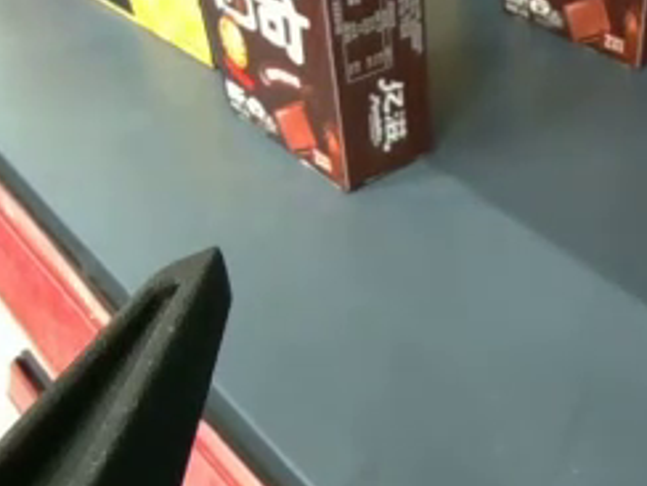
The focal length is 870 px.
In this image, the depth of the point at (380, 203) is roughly 13.4 in.
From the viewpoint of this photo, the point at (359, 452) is 10.0 in away.
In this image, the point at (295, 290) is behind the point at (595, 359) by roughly 1.7 in.
